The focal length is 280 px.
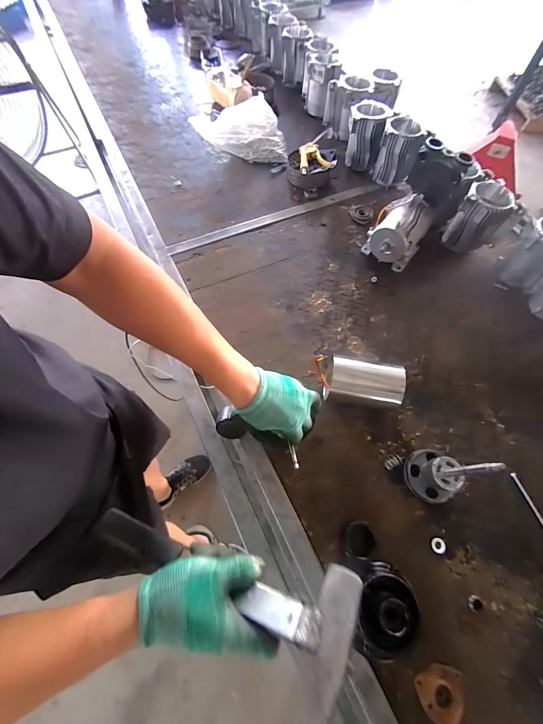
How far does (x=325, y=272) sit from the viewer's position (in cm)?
71.2

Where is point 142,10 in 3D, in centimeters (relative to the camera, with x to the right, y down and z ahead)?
(-56.5, -155.2, 131.0)

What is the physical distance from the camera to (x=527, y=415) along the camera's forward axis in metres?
0.56

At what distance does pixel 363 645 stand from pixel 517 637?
0.25 meters

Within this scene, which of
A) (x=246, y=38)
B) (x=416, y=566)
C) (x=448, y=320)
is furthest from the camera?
(x=246, y=38)

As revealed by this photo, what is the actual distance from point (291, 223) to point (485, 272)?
526 mm

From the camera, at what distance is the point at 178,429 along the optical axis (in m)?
1.28

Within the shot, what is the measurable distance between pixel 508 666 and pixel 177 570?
1.709 ft

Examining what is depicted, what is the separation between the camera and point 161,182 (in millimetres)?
857

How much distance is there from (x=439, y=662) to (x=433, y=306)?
64.1 cm

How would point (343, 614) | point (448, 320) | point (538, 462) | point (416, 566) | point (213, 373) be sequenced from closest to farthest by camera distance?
point (343, 614) < point (213, 373) < point (416, 566) < point (538, 462) < point (448, 320)

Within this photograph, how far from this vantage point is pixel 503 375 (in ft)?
1.95

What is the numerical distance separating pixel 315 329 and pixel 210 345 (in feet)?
1.11

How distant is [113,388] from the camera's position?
0.58m

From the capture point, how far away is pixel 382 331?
639mm

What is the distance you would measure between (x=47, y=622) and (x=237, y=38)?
189.3 cm

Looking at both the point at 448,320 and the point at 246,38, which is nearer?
the point at 448,320

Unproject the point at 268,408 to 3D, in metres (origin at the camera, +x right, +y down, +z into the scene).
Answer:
(-0.002, 0.067, 0.394)

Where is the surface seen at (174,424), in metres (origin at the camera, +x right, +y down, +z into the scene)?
(-0.428, 0.284, 1.279)

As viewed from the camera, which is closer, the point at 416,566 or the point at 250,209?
the point at 416,566

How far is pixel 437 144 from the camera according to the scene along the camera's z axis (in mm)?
612

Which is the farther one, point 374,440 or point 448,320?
point 448,320

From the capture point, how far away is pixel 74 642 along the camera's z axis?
24.8 centimetres
